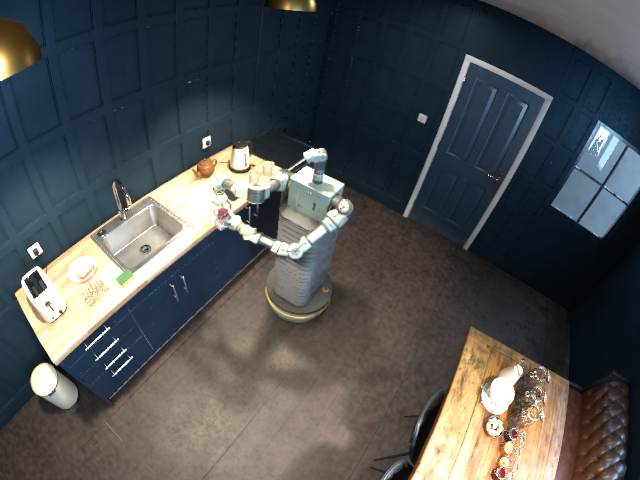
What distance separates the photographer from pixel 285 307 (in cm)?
239.6

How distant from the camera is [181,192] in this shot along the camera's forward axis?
6.994ft

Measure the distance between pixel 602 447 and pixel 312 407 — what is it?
7.369ft

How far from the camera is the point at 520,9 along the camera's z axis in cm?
144.8

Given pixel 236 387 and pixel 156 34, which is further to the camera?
pixel 236 387

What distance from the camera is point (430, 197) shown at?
11.464ft

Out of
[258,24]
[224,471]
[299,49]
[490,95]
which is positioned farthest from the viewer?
[299,49]

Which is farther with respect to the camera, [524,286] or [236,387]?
[524,286]

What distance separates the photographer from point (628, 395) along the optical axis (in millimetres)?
1473

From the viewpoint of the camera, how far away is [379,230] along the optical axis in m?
3.561

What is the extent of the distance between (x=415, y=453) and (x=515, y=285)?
8.593 feet

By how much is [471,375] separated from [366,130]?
274.6 centimetres

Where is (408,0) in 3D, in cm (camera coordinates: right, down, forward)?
(83.6, -226.3, 233.9)

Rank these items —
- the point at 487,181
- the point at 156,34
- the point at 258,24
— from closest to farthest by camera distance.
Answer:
the point at 156,34, the point at 258,24, the point at 487,181

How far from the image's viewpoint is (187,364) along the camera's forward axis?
2161 millimetres

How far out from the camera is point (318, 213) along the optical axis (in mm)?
1853

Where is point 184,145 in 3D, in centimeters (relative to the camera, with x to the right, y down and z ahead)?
(-101.0, -70.4, 216.0)

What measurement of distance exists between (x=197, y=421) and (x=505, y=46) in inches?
154.19

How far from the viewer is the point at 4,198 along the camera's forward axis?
1.073 metres

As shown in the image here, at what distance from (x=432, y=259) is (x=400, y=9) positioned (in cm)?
264.4

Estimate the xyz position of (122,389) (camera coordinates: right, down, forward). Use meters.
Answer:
(-1.481, 1.121, 1.889)

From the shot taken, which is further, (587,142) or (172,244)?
(587,142)

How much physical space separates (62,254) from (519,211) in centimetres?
403.7
